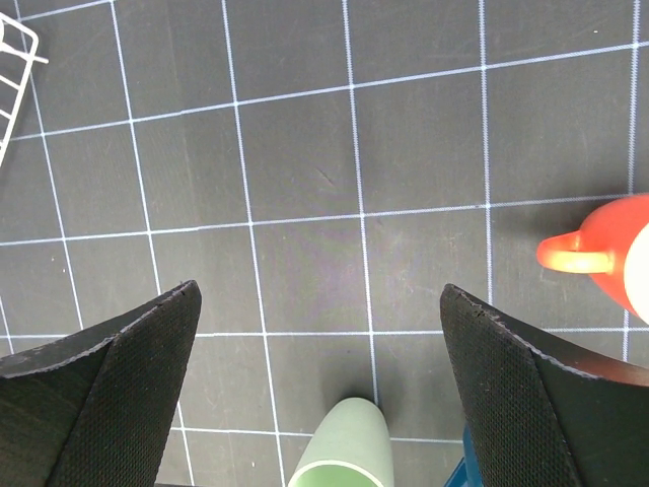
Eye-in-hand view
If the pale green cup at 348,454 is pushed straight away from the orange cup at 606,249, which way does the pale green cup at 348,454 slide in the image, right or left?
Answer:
Left.
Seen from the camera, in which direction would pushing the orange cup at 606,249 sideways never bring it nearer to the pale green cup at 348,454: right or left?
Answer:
Right.
